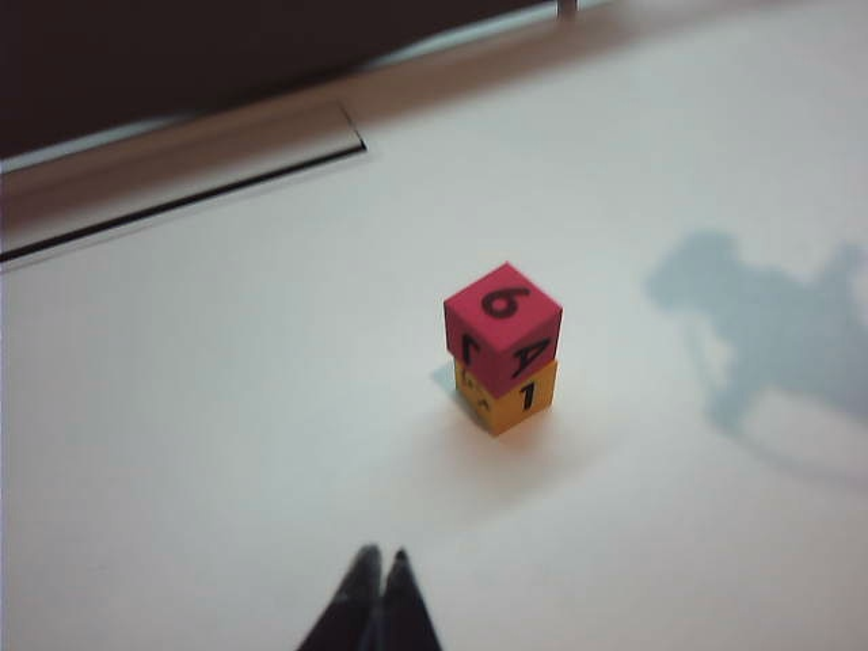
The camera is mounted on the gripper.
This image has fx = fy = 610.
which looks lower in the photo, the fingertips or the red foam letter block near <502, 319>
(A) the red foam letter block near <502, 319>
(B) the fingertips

(B)

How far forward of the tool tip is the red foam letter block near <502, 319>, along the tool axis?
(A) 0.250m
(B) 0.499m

(A)

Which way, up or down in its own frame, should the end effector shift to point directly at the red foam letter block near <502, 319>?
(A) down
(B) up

(A)

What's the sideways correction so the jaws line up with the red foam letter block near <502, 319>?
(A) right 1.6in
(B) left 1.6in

(A)

